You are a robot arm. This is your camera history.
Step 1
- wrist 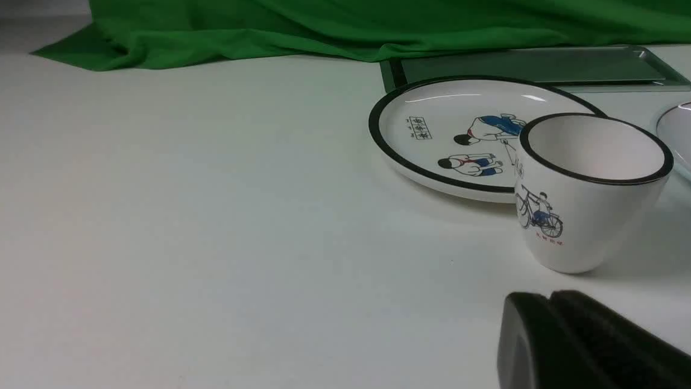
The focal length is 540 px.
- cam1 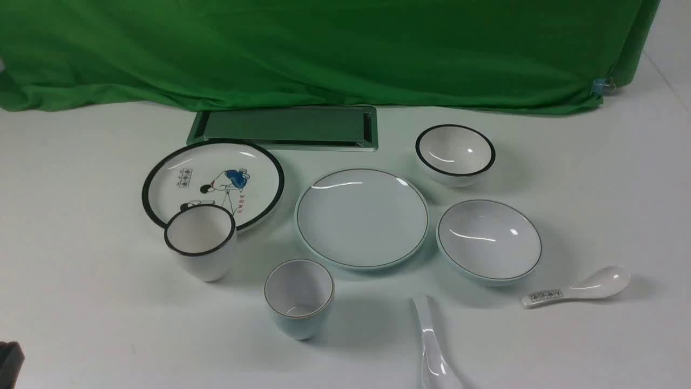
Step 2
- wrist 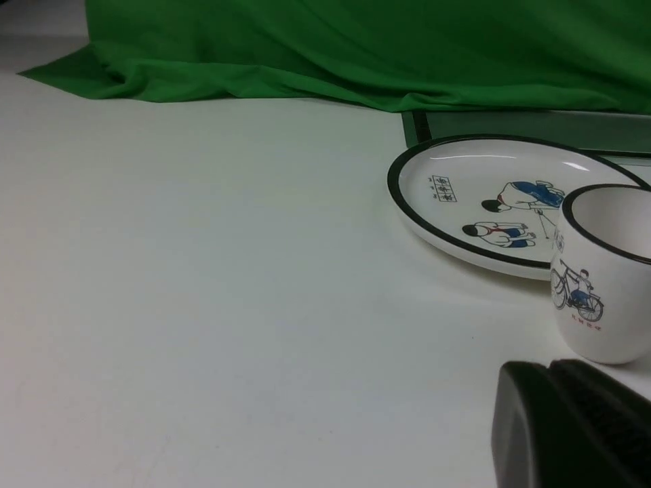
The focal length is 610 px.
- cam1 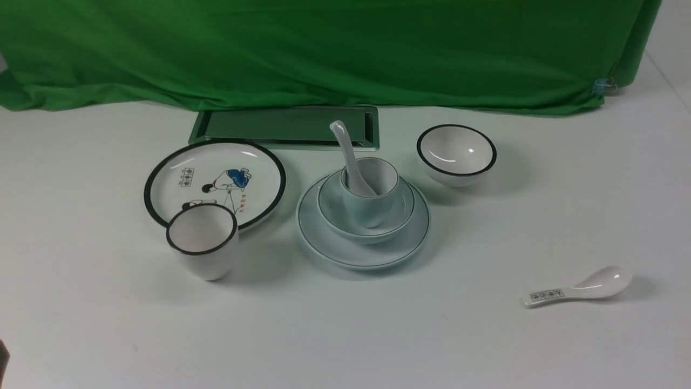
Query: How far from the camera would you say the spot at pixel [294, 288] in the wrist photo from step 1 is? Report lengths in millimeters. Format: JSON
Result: {"answer_mm": 321}
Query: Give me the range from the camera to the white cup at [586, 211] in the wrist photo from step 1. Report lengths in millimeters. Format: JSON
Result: {"answer_mm": 280}
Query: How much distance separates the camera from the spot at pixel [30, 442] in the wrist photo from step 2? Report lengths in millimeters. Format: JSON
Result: {"answer_mm": 268}
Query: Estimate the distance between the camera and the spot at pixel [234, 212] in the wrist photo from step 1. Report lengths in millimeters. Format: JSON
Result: {"answer_mm": 383}
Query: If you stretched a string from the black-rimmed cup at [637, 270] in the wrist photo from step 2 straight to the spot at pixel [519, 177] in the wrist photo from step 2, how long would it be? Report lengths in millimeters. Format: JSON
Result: {"answer_mm": 227}
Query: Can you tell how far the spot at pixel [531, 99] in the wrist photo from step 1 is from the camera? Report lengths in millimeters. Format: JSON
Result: {"answer_mm": 487}
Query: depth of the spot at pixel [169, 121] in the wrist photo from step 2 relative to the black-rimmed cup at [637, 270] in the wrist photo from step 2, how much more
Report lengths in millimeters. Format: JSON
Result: {"answer_mm": 295}
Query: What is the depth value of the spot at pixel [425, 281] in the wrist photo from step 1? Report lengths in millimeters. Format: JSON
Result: {"answer_mm": 326}
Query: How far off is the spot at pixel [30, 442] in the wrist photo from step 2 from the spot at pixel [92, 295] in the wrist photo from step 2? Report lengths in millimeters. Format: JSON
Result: {"answer_mm": 104}
